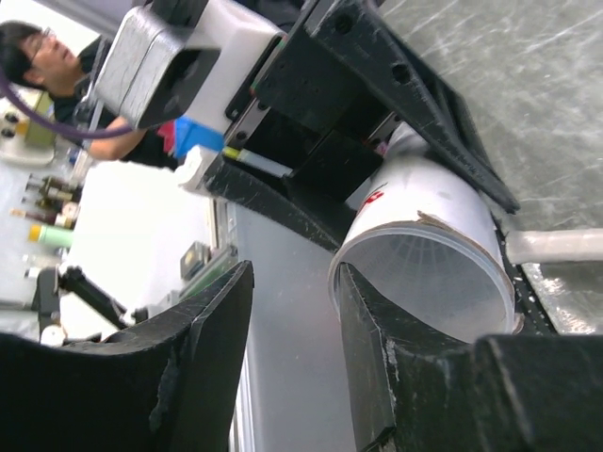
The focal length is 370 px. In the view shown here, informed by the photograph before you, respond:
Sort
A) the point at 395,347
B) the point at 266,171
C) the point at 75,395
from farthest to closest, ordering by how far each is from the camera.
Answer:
the point at 266,171 > the point at 395,347 > the point at 75,395

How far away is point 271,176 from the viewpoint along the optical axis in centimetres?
20.5

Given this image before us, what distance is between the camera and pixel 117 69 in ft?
0.457

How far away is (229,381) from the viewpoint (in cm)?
10.9

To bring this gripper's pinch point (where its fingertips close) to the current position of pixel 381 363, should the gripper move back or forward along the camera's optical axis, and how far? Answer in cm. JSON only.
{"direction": "back", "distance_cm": 8.2}

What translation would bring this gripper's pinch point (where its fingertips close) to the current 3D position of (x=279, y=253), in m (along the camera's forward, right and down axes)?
(0.552, -0.051, 0.037)

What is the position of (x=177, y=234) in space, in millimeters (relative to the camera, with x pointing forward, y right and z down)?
(2427, -864, 69)

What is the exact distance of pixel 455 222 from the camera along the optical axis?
0.128 metres

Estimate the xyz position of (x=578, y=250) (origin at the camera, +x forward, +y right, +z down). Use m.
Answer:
(0.290, 0.214, 0.020)

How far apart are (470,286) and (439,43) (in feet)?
1.585

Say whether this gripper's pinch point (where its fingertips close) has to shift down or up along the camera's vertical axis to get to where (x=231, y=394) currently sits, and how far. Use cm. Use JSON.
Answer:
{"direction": "down", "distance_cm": 3.3}

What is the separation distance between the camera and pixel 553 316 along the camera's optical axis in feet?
1.094

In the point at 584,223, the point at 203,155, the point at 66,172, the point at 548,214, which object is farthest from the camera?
the point at 66,172

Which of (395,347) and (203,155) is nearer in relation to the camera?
(395,347)

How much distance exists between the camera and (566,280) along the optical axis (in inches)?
13.11

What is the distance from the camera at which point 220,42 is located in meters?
0.165

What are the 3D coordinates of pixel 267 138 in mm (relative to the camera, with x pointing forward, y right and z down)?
(206, -23, -48)

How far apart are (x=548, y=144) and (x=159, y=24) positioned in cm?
38.5

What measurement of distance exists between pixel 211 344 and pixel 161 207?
257.6 cm

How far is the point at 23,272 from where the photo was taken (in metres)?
2.156

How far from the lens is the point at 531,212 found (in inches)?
14.63

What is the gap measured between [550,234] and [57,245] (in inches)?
103.05

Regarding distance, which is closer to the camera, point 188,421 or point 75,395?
point 75,395

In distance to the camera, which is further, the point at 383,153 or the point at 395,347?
the point at 383,153

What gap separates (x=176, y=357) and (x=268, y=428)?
61.7cm

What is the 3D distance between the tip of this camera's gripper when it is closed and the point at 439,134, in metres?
0.087

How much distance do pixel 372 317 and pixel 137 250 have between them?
243.7 centimetres
